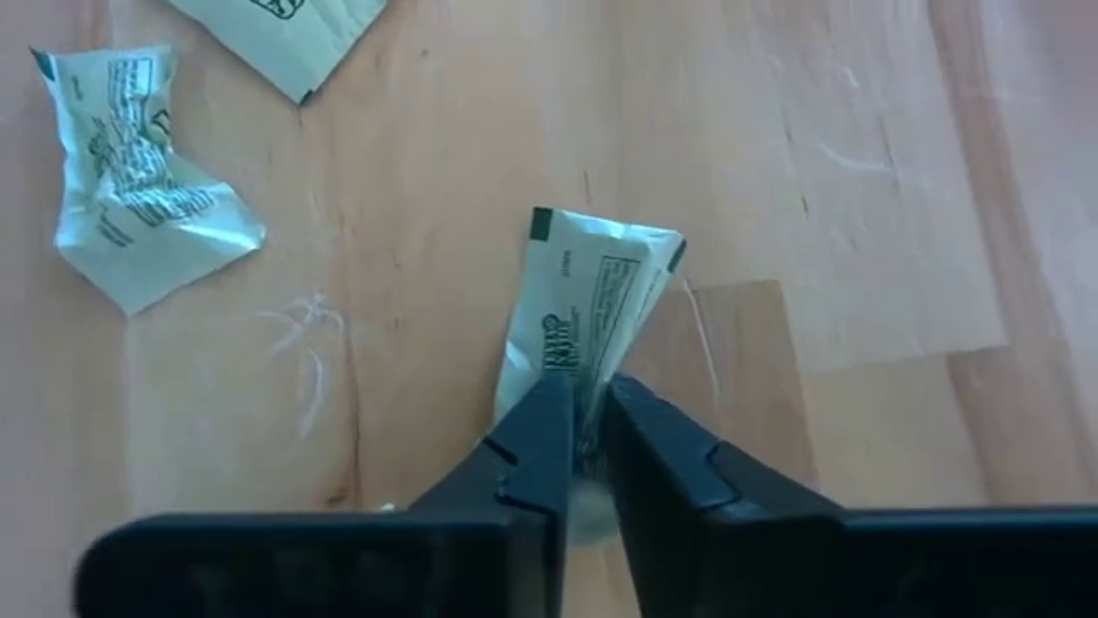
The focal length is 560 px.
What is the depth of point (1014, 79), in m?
0.117
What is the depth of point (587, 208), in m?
0.112
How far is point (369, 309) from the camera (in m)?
0.109
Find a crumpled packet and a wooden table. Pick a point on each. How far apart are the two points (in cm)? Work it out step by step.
Crumpled packet: pixel (138, 172), depth ≈ 10.1 cm
Wooden table: pixel (858, 206), depth ≈ 11.3 cm
Difference in the image plane ≈ 13.8 cm
Depth difference = 11.3 − 10.1 = 1.2 cm
Total distance = √(difference in the image plane² + depth difference²) = √(13.8² + 1.2²) = 13.9 cm
